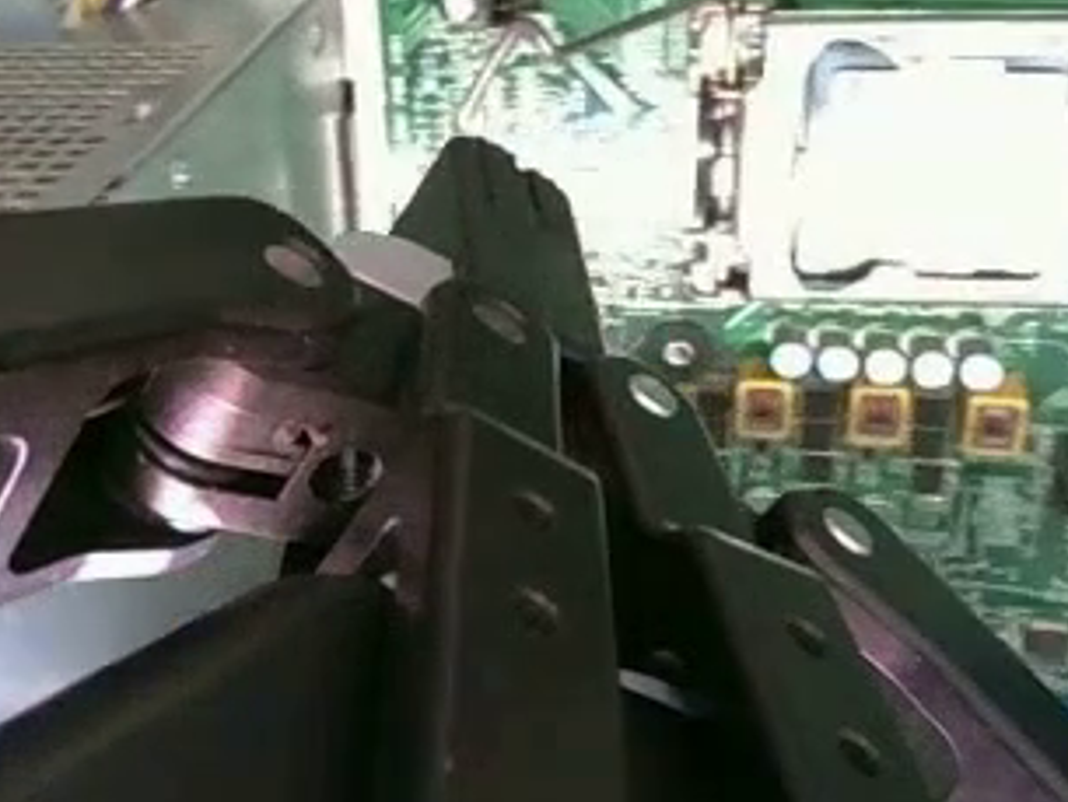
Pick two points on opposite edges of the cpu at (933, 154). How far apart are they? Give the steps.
Real size ~ 4.5 cm
Edges: (930, 303), (937, 20)
Size in the image = sqrt((937 - 930)**2 + (303 - 20)**2) = 283 px
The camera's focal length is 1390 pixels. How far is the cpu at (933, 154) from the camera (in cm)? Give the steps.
Distance from the camera = focal length * real size / size in the image = 1390 * 4.5 / 283 = 22.1 cm
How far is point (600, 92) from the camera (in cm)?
22.2
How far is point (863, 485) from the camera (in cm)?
24.3
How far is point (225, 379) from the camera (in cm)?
10.9
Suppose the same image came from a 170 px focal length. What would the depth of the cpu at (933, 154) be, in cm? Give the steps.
Distance from the camera = focal length * real size / size in the image = 170 * 4.5 / 283 = 2.7 cm
